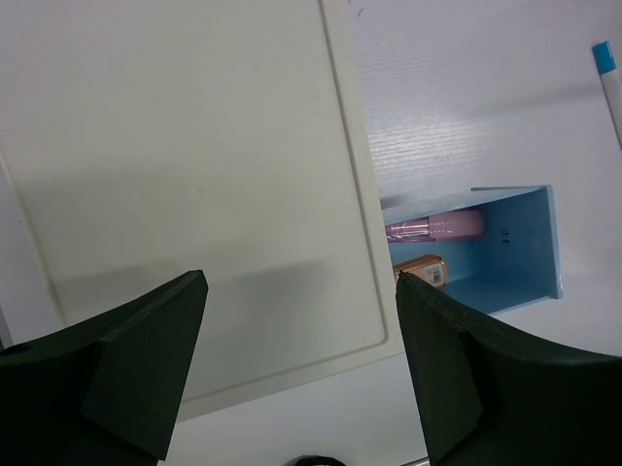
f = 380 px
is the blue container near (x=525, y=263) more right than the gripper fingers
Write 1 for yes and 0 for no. 1
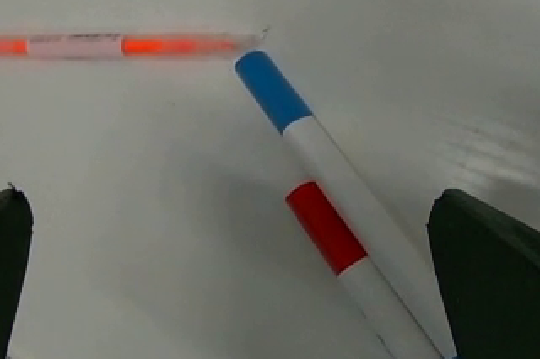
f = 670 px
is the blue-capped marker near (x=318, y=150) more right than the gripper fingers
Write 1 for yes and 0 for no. 1
